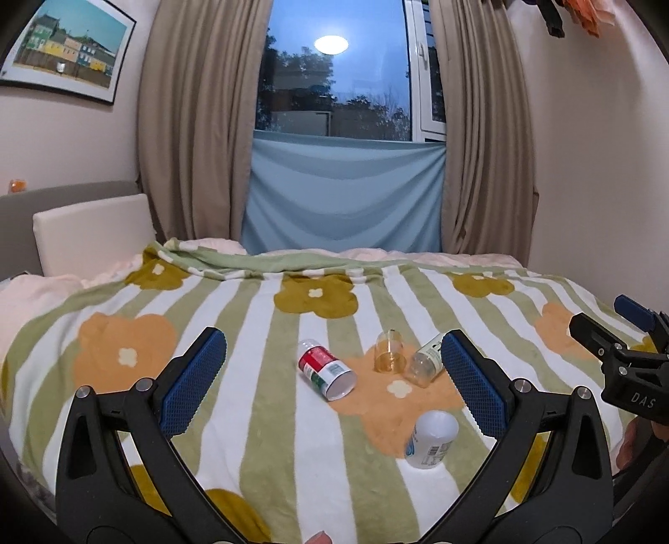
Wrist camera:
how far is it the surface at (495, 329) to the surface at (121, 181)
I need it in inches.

roughly 59.7 in

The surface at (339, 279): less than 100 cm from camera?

yes

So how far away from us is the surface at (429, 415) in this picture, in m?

roughly 0.283 m

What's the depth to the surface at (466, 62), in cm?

roughly 82.4 cm

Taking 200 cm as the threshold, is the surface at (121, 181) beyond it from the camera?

no

